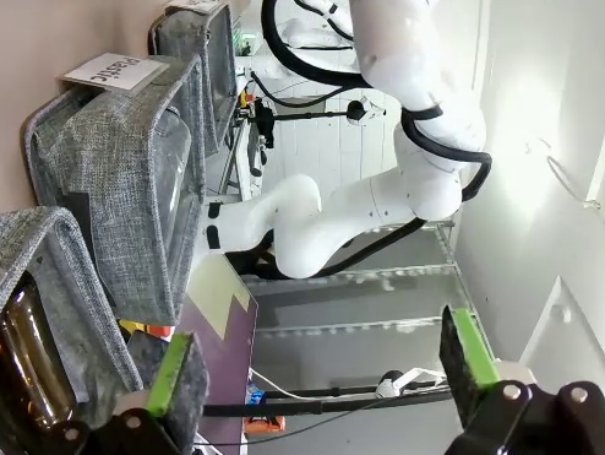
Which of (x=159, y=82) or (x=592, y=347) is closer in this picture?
(x=159, y=82)

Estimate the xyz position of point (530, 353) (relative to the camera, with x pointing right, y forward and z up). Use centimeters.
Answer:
(149.4, 257.8, -83.8)

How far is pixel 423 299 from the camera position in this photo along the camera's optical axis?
3691 mm

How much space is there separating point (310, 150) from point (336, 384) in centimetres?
181.4

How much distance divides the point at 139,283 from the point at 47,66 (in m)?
0.215

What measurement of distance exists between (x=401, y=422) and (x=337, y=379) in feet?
2.067

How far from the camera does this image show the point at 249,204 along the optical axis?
97.5 centimetres

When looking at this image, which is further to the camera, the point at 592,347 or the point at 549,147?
the point at 549,147

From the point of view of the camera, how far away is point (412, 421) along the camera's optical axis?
2.824m

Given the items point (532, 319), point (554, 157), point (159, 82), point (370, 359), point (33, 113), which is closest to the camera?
point (33, 113)

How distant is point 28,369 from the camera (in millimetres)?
246

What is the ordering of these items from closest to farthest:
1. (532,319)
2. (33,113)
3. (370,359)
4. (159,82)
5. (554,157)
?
(33,113) < (159,82) < (554,157) < (532,319) < (370,359)

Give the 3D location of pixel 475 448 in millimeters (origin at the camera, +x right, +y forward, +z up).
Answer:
(34, 76, -44)

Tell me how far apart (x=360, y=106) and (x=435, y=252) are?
2.221 m

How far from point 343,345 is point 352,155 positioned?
4.982 feet

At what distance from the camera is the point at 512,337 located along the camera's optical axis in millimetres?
2861

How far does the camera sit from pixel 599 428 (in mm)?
75

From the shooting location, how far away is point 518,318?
2.780 meters

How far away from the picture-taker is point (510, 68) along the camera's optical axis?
2.665m

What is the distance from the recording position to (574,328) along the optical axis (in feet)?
6.972

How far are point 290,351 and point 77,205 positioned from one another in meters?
3.378

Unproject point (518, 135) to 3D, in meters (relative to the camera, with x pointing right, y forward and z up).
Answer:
(1.429, 2.659, 0.600)

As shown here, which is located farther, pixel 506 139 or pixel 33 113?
pixel 506 139
